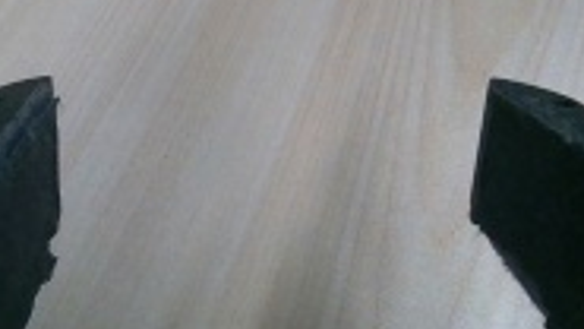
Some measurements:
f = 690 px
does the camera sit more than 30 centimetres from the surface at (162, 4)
No
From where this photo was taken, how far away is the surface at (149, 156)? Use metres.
About 0.156 metres
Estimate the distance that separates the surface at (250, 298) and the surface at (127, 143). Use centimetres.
About 4.5 centimetres
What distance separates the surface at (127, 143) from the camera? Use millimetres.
About 157 millimetres
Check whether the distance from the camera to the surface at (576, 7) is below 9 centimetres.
No
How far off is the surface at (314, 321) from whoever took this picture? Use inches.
About 5.7 inches
